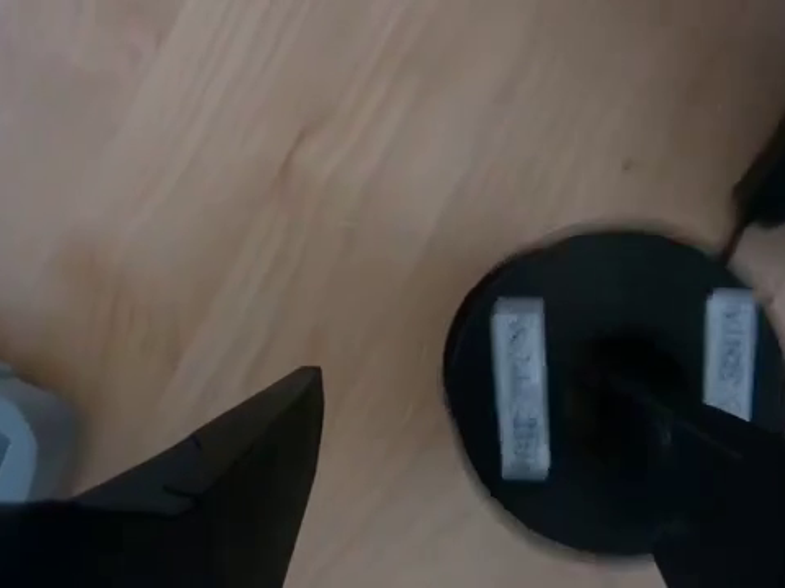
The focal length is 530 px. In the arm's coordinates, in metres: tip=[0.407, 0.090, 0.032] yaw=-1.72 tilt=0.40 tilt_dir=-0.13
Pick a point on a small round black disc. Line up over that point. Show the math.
Small round black disc: at (620, 392)
Going straight down, the gripper lands at: (459, 383)
Gap right in the picture: about 0.027 m
Gap up in the picture: about 0.001 m
Picture right, in the arm's axes = (cos(yaw), sin(yaw)) = (cos(-1.72), sin(-1.72)) = (-0.149, -0.989)
Picture up, in the arm's axes = (-sin(yaw), cos(yaw)) = (0.989, -0.149)
Move = gap right * picture right + gap up * picture up = 0.027 * (-0.149, -0.989) + 0.001 * (0.989, -0.149) = (-0.003, -0.027) m
Goal = tip + move = (0.407, 0.090) + (-0.003, -0.027) = (0.404, 0.063) m
Distance to move = sqrt((-0.003)^2 + (-0.027)^2) = 0.027 m
Already lined up (within 0.02 m)? 0.027 >= 0.02, so no
